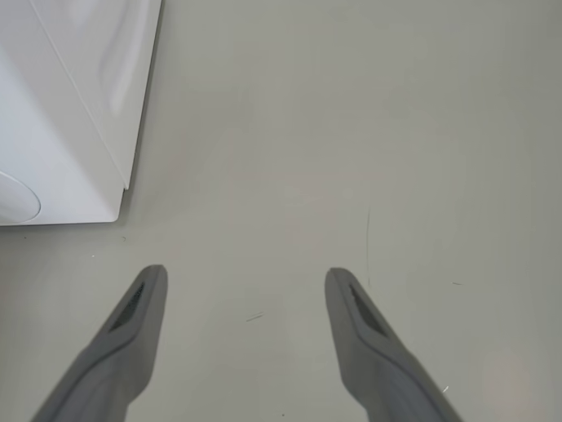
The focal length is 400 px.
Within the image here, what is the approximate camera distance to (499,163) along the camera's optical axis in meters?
0.415

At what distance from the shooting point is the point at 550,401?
30.9cm

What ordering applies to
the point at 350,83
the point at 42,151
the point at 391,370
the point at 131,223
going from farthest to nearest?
1. the point at 350,83
2. the point at 131,223
3. the point at 42,151
4. the point at 391,370

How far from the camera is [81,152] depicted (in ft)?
0.943

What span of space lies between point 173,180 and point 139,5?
21.1 centimetres

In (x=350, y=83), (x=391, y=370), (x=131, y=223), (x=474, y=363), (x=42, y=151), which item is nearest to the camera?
(x=391, y=370)

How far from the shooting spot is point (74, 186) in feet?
0.991

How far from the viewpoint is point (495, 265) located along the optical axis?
0.361 m

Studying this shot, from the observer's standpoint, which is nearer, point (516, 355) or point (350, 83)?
point (516, 355)

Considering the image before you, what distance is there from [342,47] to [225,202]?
0.842 ft

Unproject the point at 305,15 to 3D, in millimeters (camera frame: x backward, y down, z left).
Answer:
(-542, -258, -32)

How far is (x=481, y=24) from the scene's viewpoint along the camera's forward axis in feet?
1.720

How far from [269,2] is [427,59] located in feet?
0.738

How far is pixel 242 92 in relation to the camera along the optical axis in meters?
0.469

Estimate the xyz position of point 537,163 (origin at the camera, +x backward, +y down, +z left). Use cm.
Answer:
(-41.5, -4.5, -24.3)

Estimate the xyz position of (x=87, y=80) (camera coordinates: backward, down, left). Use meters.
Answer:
(-0.299, -0.101, 0.149)

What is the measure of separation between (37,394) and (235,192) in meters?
0.242

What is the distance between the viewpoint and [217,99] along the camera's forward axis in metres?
0.463

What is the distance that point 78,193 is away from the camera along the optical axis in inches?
12.24

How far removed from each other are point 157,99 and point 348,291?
427 millimetres

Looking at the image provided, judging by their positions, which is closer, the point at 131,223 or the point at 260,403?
the point at 260,403

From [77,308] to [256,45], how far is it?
373mm

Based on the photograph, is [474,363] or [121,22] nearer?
[474,363]
